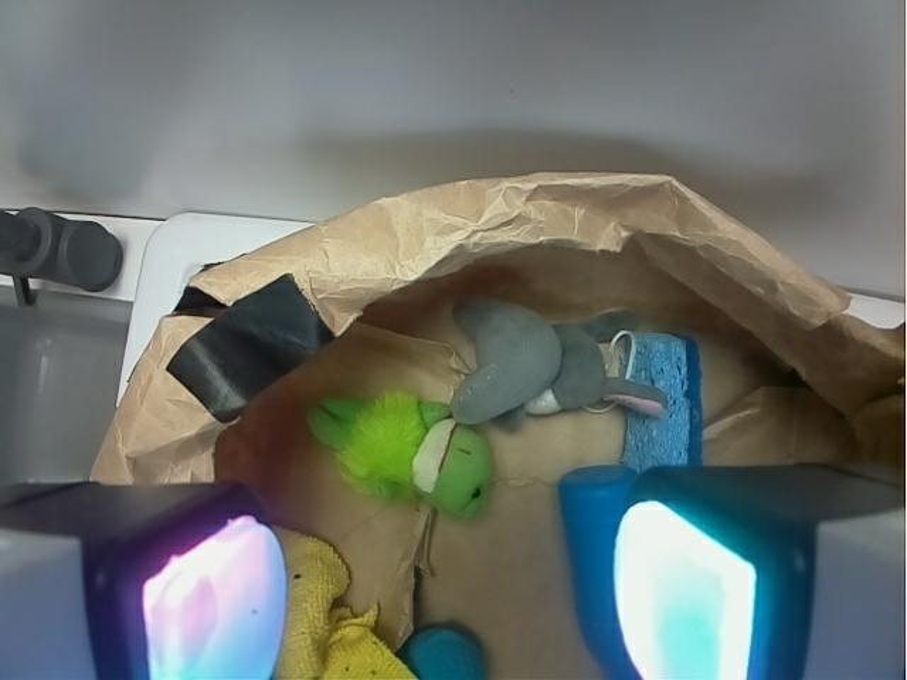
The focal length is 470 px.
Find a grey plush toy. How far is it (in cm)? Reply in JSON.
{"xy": [527, 366], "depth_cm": 16.7}
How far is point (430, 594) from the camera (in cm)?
20.3
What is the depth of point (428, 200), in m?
0.122
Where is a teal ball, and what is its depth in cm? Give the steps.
Pixel: (442, 656)
Edges: (400, 651), (483, 651)
Span in the image = 483 - 400 = 83 px
Physical span ≈ 3.4 cm
Depth = focal length * physical span / span in the image = 470 * 3.4 / 83 = 19.3 cm
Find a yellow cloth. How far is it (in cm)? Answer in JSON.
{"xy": [308, 612], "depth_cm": 18.1}
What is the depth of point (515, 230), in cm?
12.2
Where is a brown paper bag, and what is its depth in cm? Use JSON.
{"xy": [567, 213], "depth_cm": 12.6}
